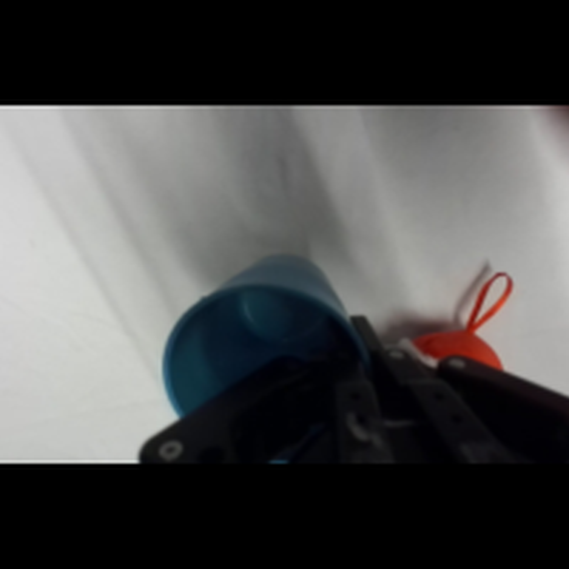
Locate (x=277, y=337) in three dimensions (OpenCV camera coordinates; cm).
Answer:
(-0.4, 3.0, 19.7)

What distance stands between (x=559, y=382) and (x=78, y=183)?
37.0 centimetres

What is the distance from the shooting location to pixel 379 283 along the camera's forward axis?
0.238m

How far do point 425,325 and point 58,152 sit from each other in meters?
0.267

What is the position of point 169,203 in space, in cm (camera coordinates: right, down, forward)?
(-7.4, -5.2, 22.4)

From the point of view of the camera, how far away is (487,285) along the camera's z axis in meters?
0.236

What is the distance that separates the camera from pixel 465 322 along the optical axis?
0.245m

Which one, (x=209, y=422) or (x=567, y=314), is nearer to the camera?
(x=209, y=422)

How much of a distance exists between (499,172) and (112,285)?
26.7 centimetres

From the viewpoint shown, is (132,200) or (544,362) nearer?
(132,200)

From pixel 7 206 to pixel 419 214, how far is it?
267mm

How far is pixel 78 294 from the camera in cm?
24.1

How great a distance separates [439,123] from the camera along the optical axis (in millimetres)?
211

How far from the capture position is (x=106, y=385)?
26.0 centimetres

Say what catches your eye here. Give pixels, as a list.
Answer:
- cup [254,339]

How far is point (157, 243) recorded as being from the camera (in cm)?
23.1

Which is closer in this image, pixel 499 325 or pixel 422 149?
pixel 422 149

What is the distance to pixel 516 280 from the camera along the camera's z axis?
0.779 ft
